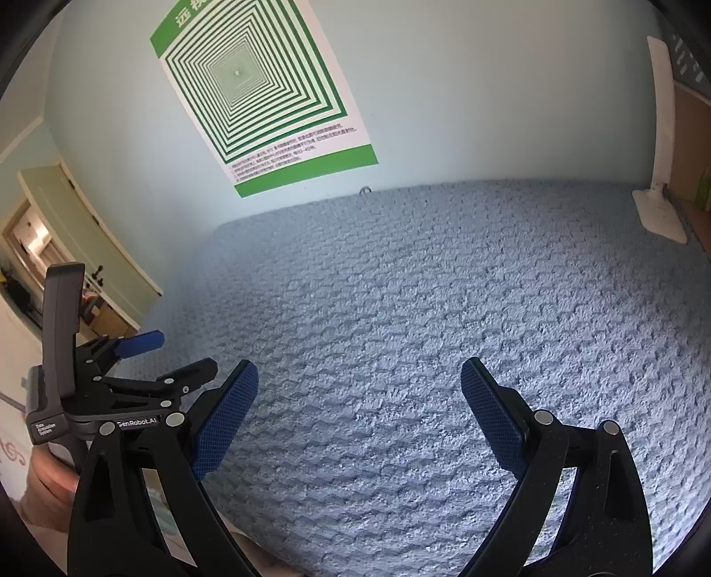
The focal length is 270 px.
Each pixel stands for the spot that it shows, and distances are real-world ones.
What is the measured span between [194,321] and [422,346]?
1.672 ft

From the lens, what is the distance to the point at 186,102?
0.537 meters

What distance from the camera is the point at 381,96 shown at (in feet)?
1.441

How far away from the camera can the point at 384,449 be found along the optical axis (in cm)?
24.5

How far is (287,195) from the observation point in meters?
0.735

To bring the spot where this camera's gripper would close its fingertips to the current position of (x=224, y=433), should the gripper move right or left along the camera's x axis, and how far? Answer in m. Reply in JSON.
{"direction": "left", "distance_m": 0.049}

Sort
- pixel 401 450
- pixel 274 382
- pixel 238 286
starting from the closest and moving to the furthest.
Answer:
pixel 401 450
pixel 274 382
pixel 238 286

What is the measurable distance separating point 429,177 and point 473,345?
0.410 metres

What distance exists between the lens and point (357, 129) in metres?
0.517

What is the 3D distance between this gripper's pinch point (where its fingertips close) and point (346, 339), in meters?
0.234

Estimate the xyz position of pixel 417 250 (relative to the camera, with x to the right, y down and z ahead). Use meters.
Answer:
(0.093, -0.063, 0.428)

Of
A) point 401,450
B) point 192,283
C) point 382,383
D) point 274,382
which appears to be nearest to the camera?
point 401,450

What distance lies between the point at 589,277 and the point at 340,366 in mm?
358

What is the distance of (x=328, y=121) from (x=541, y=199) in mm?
469

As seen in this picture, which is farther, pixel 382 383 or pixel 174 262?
pixel 174 262

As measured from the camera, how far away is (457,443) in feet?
0.730

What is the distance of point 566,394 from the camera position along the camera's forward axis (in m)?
0.202

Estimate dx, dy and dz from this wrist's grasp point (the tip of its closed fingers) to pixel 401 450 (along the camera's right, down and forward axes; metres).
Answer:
(0.041, 0.125, 0.109)

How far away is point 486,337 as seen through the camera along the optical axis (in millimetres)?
284

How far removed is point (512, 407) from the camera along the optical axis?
0.076 m

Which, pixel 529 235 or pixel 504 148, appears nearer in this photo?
pixel 529 235

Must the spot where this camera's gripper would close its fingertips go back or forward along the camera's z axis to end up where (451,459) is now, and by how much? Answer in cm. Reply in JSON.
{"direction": "forward", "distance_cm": 8.4}

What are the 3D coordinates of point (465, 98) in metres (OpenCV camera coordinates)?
(0.197, -0.356, 0.387)

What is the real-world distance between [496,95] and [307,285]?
0.500m

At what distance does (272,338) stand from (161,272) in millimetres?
1817

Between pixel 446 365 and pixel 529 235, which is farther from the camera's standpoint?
pixel 529 235

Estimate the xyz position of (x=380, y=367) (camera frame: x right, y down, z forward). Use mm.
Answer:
(26, 92, 316)
